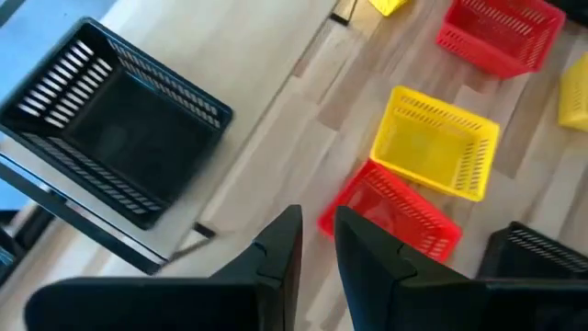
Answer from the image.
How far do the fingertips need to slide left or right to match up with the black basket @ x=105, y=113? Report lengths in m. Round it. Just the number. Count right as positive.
-0.20
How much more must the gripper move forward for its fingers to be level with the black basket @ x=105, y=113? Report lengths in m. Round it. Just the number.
0.19
